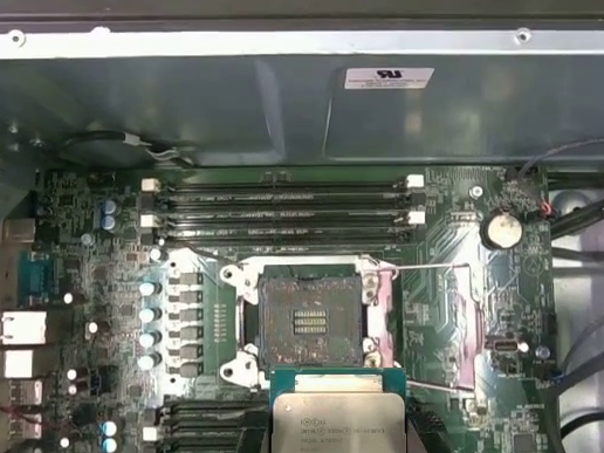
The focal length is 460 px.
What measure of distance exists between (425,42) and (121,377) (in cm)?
23.6

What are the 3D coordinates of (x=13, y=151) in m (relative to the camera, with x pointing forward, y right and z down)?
(0.215, -0.132, -0.034)

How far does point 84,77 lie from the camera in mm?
149

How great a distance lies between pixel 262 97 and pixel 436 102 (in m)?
0.070

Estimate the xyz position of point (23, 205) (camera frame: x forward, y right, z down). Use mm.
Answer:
(264, -157, -12)

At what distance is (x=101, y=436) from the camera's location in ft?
0.844

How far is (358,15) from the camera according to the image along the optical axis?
12.9cm

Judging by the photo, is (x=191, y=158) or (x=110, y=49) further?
(x=191, y=158)

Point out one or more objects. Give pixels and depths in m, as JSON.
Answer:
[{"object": "cpu", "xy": [340, 451], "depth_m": 0.140}, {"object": "bare socket", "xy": [309, 323], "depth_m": 0.263}, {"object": "green board", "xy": [460, 303], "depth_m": 0.267}]

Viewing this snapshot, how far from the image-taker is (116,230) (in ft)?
0.900

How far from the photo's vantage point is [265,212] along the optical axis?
0.273 meters

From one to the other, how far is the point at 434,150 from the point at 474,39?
0.130 meters

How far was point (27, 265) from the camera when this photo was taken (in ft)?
0.861

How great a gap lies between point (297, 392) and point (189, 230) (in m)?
0.153

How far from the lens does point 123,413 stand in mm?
260

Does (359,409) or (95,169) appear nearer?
(359,409)

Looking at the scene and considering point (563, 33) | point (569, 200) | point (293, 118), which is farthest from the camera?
point (569, 200)

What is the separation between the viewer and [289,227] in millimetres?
272
